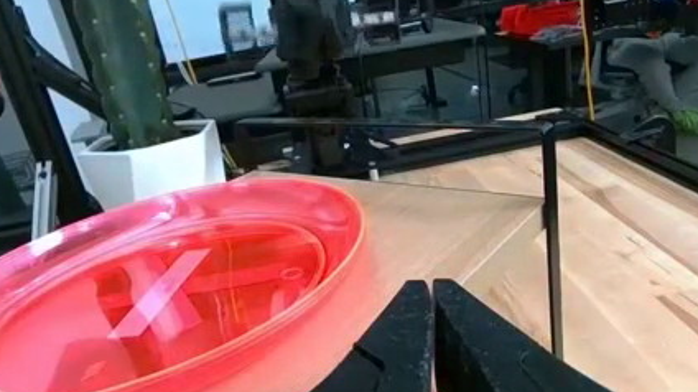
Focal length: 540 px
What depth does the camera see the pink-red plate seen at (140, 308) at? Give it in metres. approximately 0.211 metres
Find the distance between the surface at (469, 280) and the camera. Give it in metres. approximately 0.180 metres
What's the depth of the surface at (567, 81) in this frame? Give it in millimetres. approximately 3029 millimetres
